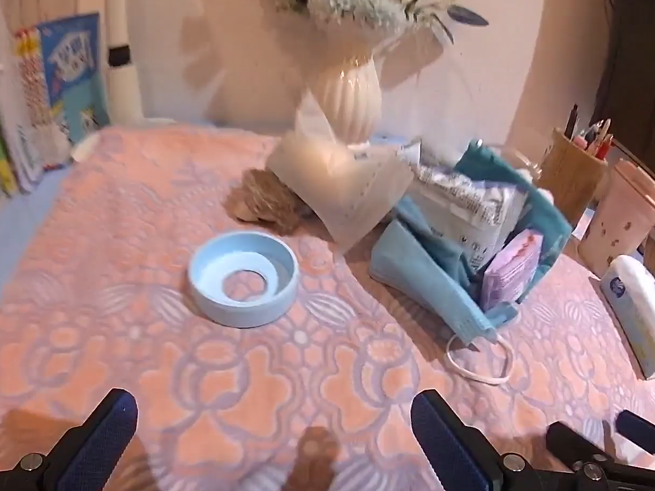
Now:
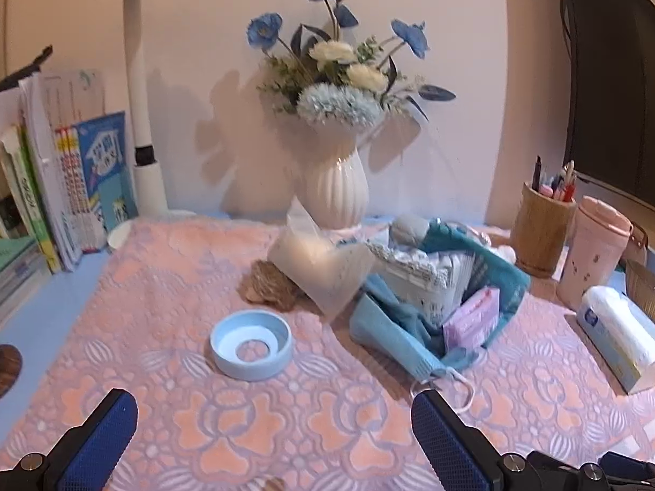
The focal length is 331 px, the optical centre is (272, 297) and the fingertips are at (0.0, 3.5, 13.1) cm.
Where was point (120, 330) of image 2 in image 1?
[74, 259]
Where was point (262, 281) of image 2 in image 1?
[257, 194]
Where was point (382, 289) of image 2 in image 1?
[415, 217]
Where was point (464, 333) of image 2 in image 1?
[507, 284]
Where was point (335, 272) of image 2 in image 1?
[355, 187]
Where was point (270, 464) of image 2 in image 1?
[272, 451]
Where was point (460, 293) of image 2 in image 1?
[506, 234]
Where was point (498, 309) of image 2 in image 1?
[538, 259]
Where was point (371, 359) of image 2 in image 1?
[397, 304]
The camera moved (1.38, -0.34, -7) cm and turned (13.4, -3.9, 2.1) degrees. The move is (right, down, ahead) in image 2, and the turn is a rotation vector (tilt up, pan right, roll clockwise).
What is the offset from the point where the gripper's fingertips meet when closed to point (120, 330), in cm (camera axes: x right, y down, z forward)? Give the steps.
Match in image 1: (74, 259)
Lens distortion: too large to triangulate
Estimated depth ≈ 29.2 cm
Right of the camera ≈ -14.5 cm
Down from the camera ≈ 3.1 cm
From the fingertips = (right, down, depth) - fingertips = (-14.5, 3.1, 29.2) - (0.0, 3.5, 13.1) = (-14.5, -0.4, 16.1) cm
Between the fingers? no
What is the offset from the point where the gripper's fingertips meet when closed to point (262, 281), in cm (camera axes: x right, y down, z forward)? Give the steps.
Match in image 1: (257, 194)
Lens distortion: small
Without the rotation = (257, 194) rotated by (-13.4, 3.9, -2.1) degrees = (278, 275)
Disparity in x = 278 - 262 = 16 px
Pixels from centre = 278 - 272 = 6 px
Depth = (focal length · move right - pixels from centre · move ahead) / disparity = (331 · 1.38 - 6 · (-7)) / 16 = (456.78 - (-42)) / 16 = 498.78 / 16 = 31.2 cm
Right of the camera = (x - centre x) · depth / focal length = (262 - 272) · 31.2 / 331 = -0.9 cm
Down from the camera = (y - centre y) · depth / focal length = (281 - 297) · 31.2 / 331 = -1.5 cm
From the fingertips = (right, down, depth) - fingertips = (-0.9, -1.5, 31.2) - (0.0, 3.5, 13.1) = (-0.9, -5.0, 18.1) cm
Between the fingers? no
